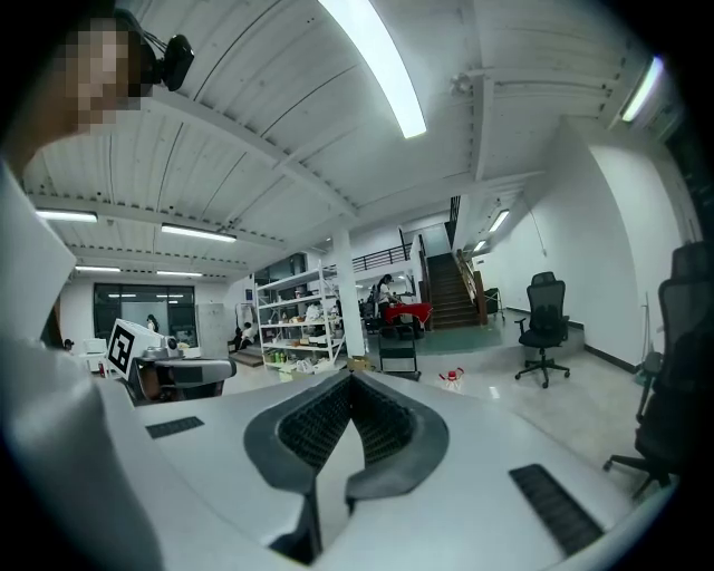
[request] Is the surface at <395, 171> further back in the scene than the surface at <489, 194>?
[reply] nope
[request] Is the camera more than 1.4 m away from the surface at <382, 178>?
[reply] yep
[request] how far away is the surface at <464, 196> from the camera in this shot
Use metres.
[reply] 2.62 m
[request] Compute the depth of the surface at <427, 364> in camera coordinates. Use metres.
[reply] 2.33 m
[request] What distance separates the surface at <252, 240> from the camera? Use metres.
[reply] 3.04 m
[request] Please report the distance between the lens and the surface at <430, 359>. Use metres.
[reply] 2.32 m
